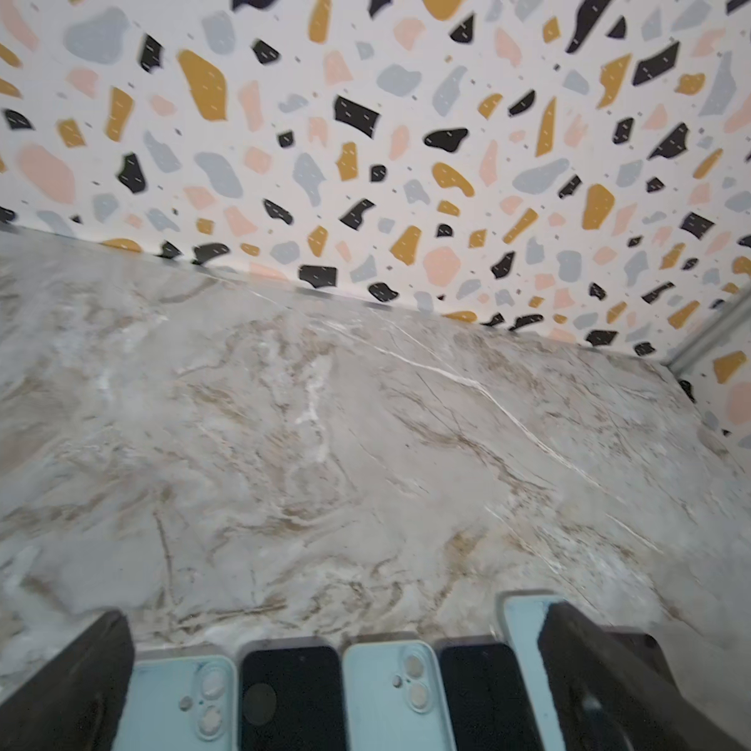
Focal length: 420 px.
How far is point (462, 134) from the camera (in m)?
0.485
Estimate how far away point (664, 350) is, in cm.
75.7
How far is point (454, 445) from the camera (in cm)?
47.7
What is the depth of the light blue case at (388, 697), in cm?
32.1
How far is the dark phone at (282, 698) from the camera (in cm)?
28.5
